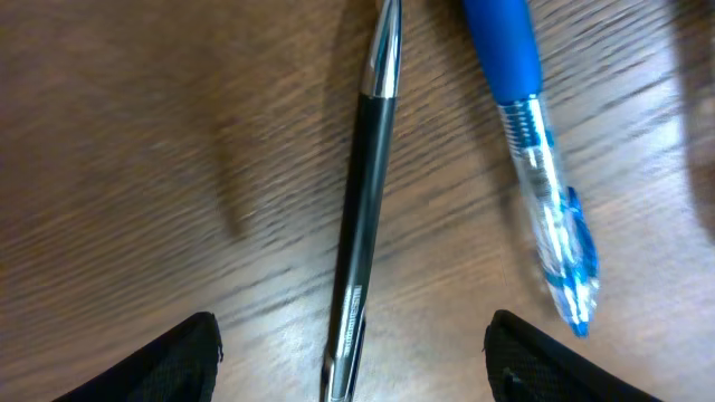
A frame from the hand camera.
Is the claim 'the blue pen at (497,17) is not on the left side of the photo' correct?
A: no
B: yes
B
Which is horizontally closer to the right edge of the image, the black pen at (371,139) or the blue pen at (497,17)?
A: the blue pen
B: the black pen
A
